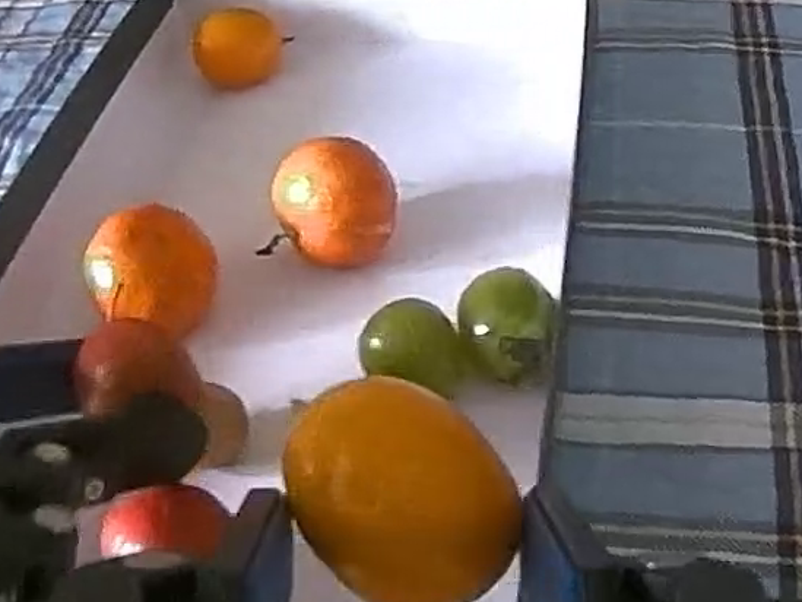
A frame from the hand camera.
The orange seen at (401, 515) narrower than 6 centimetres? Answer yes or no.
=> yes
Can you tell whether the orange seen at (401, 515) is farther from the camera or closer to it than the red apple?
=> closer
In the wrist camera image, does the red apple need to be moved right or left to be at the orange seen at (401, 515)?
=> right
